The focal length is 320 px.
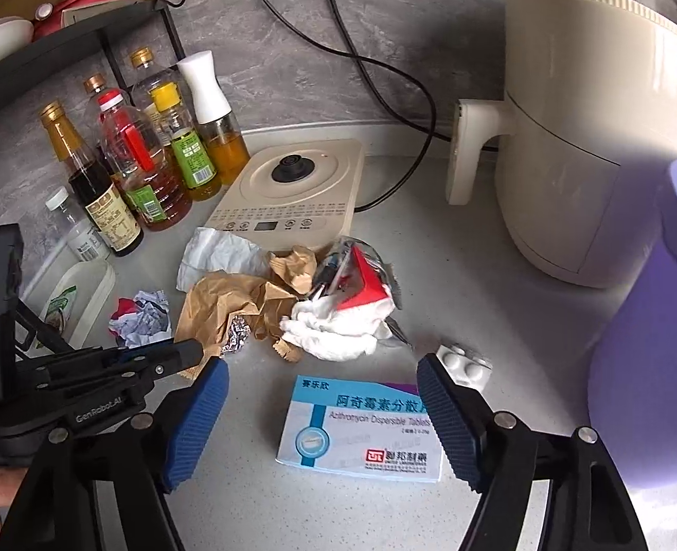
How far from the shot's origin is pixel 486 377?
0.604 ft

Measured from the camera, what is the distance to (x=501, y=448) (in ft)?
0.21

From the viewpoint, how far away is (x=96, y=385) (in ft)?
0.32

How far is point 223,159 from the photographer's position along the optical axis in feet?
1.36

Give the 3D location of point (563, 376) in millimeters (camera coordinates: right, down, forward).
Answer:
(175, 77, 190)

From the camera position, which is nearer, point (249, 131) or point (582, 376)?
point (582, 376)

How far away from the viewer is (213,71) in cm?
32.8

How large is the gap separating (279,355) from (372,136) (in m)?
0.32

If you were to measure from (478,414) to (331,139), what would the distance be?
0.42m

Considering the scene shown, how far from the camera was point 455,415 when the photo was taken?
0.265 feet

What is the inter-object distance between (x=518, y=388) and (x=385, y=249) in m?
0.18

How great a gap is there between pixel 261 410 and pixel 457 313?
0.17 meters

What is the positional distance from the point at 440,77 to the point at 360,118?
5.07 inches

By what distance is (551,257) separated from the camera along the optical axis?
0.742 feet

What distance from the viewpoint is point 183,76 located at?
319 millimetres

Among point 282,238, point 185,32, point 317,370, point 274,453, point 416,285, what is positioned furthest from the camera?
point 185,32

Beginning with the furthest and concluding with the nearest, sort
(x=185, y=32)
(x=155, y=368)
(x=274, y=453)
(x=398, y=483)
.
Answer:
(x=185, y=32) > (x=274, y=453) > (x=398, y=483) > (x=155, y=368)

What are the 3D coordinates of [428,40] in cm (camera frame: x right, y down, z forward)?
(11.4, -28.4, 29.5)

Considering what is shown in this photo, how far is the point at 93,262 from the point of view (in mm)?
353

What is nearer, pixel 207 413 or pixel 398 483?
pixel 207 413

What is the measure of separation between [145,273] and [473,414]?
1.281 ft

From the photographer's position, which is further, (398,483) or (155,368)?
(398,483)

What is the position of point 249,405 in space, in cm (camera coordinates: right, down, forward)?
(-6.7, 10.0, 22.0)
